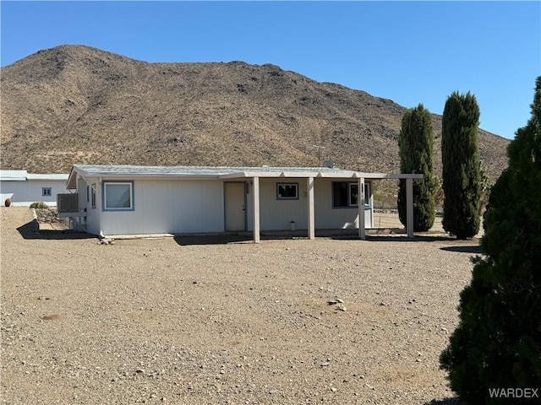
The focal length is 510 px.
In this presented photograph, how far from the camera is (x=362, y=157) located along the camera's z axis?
190ft

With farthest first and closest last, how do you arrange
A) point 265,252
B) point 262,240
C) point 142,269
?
point 262,240
point 265,252
point 142,269

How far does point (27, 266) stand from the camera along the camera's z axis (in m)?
10.8

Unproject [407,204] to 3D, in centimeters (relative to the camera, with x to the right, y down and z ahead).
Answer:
(495, 8, 1825)

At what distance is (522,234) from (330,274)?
687 cm

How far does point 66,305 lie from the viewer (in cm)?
720

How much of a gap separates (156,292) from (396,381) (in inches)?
184

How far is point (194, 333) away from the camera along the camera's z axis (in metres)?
5.85

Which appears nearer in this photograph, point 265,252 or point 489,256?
point 489,256

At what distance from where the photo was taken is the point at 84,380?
14.5ft

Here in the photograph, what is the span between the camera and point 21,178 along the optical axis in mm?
33156

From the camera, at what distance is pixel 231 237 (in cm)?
1734

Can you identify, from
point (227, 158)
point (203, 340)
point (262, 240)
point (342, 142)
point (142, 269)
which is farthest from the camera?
point (342, 142)

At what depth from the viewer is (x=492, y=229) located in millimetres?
3037

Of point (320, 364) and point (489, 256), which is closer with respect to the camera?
point (489, 256)

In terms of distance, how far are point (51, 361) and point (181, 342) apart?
4.28 ft

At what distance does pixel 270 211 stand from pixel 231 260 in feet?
24.1

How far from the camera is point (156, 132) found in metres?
58.9

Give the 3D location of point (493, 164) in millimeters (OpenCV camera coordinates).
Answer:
(22762, -3930, 51719)

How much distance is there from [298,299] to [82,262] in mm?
6037

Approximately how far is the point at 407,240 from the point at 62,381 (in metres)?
14.2

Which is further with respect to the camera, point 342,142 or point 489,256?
point 342,142

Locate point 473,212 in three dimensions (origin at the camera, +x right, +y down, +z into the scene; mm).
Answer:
(6904, 330, 17188)
